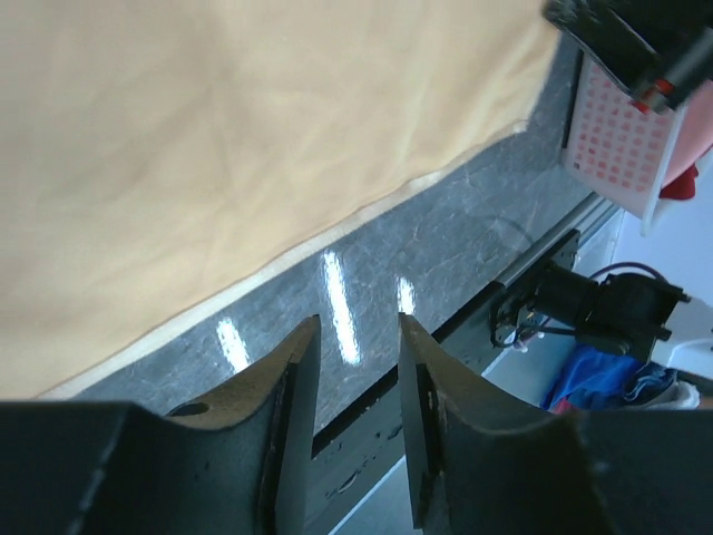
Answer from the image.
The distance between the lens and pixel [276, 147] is 9 in.
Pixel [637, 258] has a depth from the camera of 30 in.
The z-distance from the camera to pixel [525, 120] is 15 in.
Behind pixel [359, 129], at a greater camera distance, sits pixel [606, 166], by 6 in.
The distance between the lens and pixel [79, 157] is 6 in.
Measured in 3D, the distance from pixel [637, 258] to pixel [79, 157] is 33 in.
